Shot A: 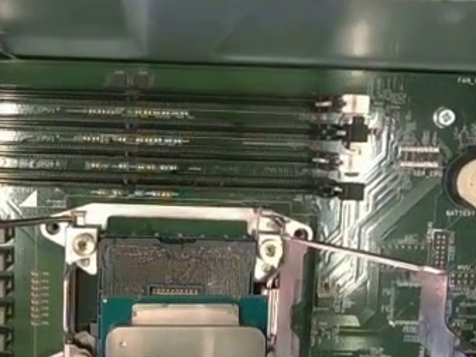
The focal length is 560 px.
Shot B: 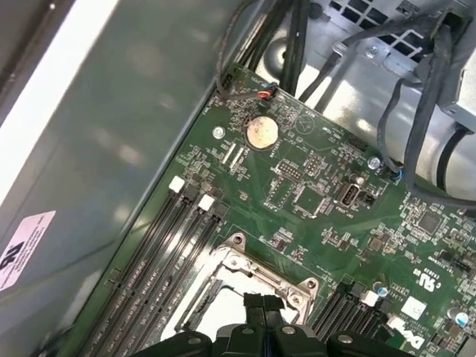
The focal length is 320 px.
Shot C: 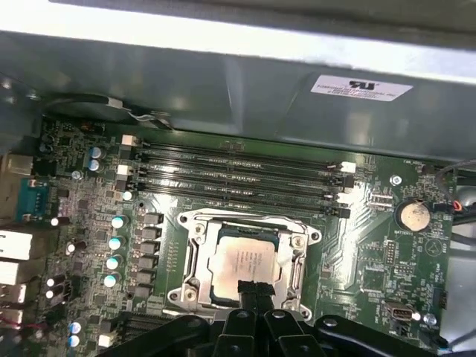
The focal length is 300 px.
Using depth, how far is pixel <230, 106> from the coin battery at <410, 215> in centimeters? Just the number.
15.0
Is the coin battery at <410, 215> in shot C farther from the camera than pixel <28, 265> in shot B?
Yes
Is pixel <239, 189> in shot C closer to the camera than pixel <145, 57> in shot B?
No
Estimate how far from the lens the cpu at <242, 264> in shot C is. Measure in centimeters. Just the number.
20.4
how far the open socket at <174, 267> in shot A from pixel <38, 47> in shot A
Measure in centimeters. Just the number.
9.5
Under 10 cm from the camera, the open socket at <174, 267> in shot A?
No
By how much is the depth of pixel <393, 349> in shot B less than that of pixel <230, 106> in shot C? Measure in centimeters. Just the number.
4.8
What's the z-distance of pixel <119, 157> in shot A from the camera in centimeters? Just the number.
20.7
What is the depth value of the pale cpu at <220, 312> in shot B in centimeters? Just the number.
20.5
